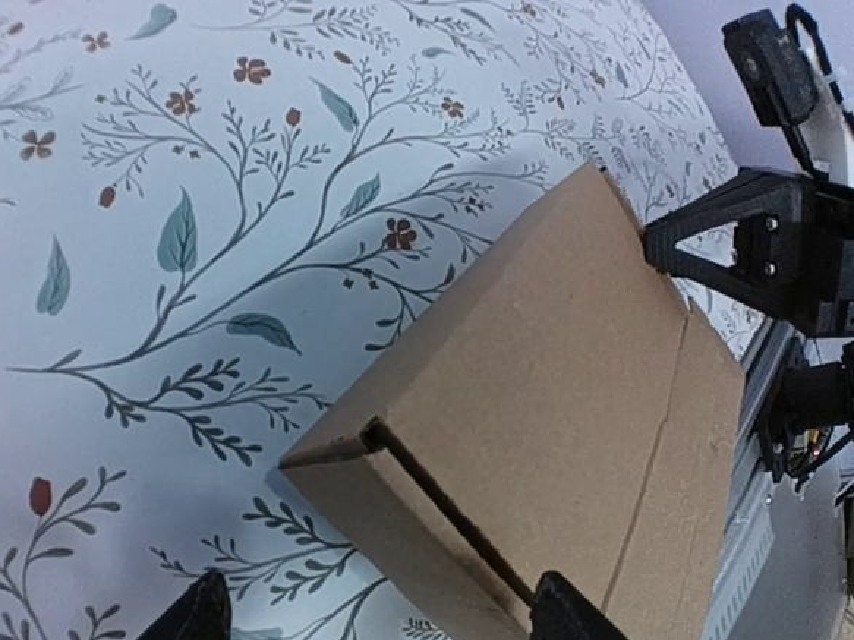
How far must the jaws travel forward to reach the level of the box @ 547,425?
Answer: Measured along the approach axis, the fingertips are short of the box @ 547,425 by 43 mm.
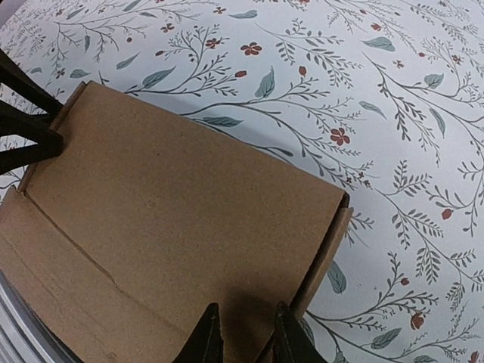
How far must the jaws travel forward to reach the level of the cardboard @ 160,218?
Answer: Measured along the approach axis, the fingertips are short of the cardboard @ 160,218 by 34 mm.
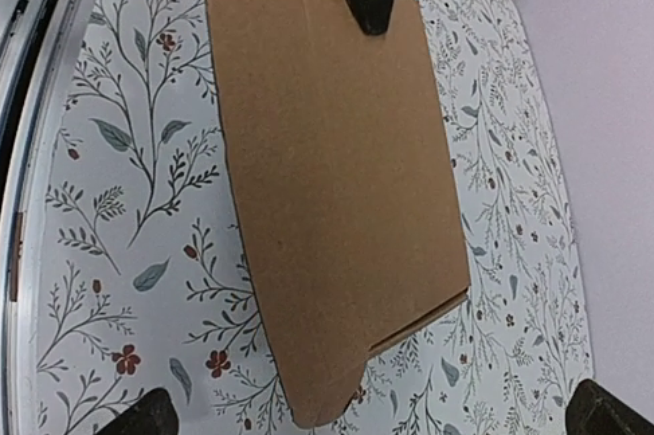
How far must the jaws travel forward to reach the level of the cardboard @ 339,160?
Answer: Measured along the approach axis, the fingertips are short of the cardboard @ 339,160 by 120 mm.
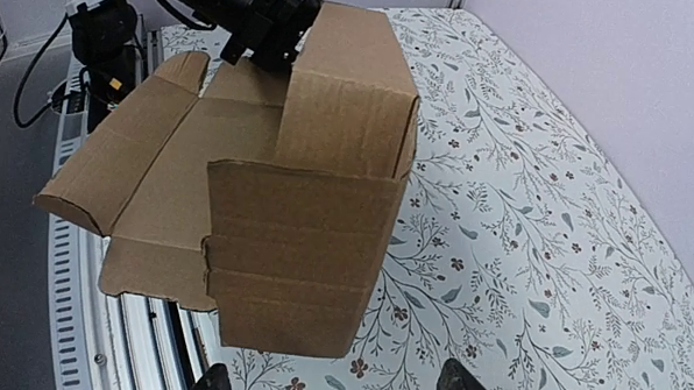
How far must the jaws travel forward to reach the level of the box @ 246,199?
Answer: Measured along the approach axis, the fingertips are short of the box @ 246,199 by 28 mm.
